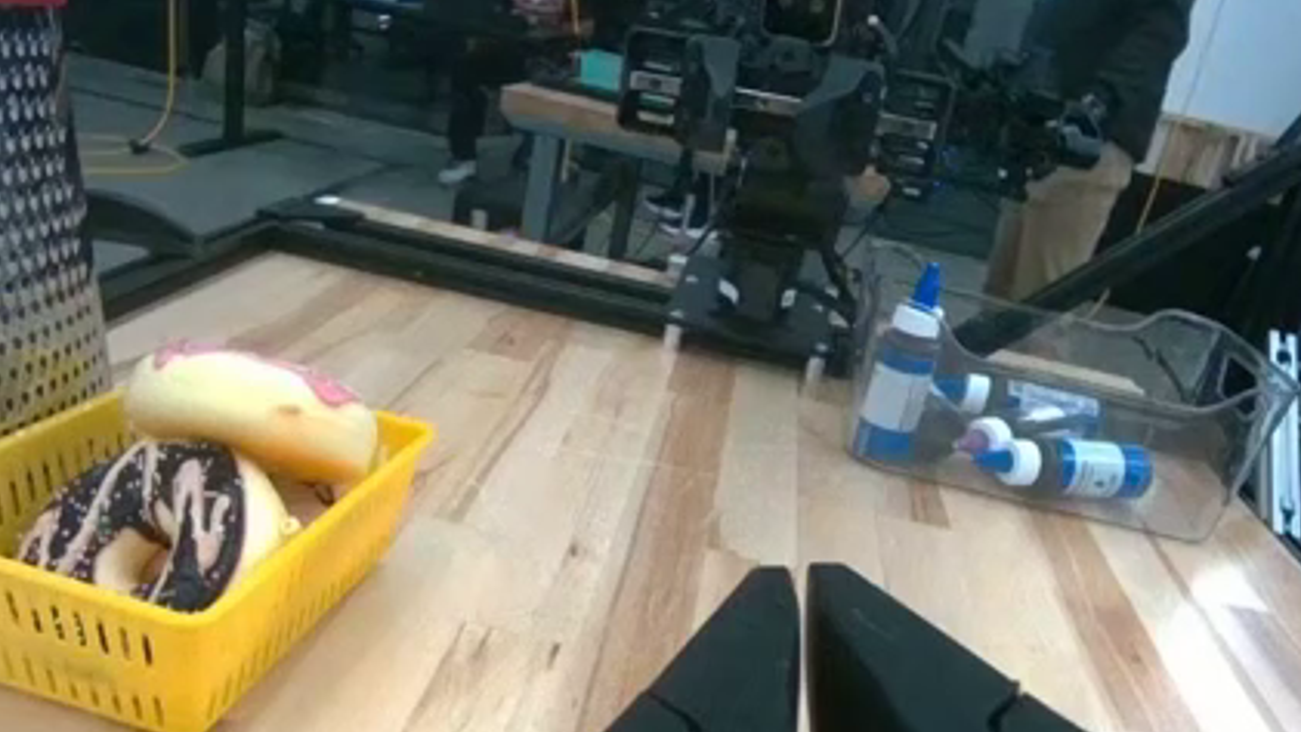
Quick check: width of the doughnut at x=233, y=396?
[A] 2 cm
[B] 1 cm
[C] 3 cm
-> C
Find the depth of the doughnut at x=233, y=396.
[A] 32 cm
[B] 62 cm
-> A
